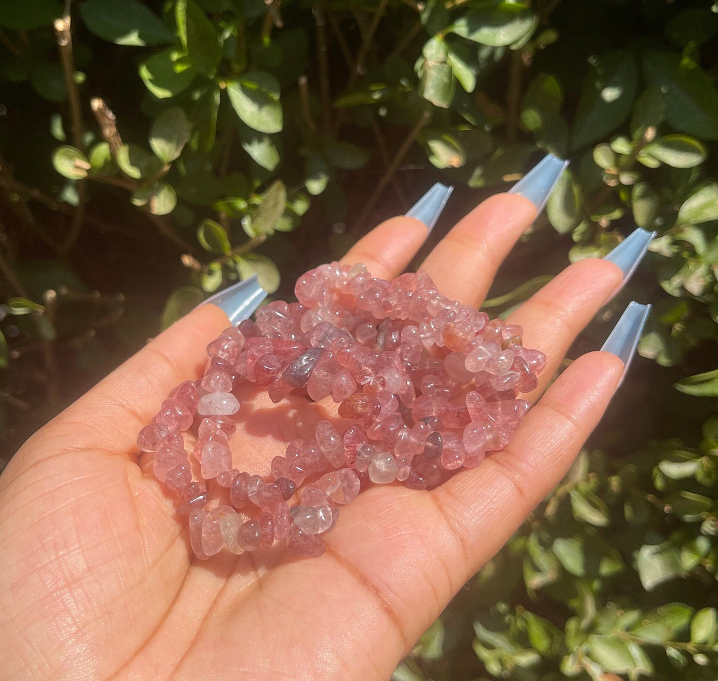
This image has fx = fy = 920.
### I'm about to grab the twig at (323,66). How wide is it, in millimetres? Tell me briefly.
Width-wise, the twig at (323,66) comes in at 3 mm.

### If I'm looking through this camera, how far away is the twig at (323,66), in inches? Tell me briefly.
The twig at (323,66) lies at roughly 12.9 in from the camera.

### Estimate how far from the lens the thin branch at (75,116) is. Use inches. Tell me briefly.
The thin branch at (75,116) is at a depth of 11.9 in.

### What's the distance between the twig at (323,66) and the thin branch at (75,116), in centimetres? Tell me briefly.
From the twig at (323,66) to the thin branch at (75,116) it is 8.8 cm.

